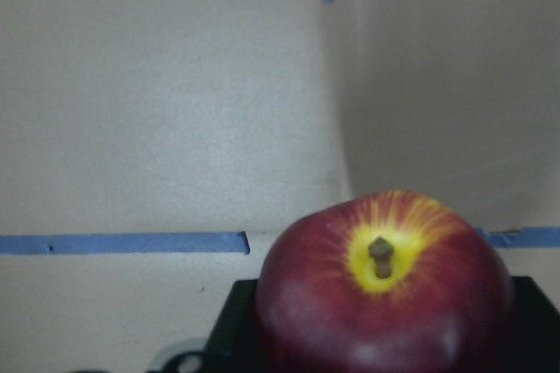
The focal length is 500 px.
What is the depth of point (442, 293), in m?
0.12
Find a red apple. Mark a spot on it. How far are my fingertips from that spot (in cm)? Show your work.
Where the fingertips would meet: pixel (381, 298), depth ≈ 16.0 cm
Red apple: pixel (380, 283), depth ≈ 12.1 cm
Ahead = object depth - fingertip depth = 12.1 - 16.0 = -3.9 cm
Right of the fingertips ≈ -0.3 cm
Down from the fingertips ≈ -1.8 cm
Total distance = √(ahead² + right² + down²) = √((-3.9)² + (-0.3)² + (-1.8)²) = 4.3 cm
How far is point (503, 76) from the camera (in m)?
0.18
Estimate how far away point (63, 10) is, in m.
0.18
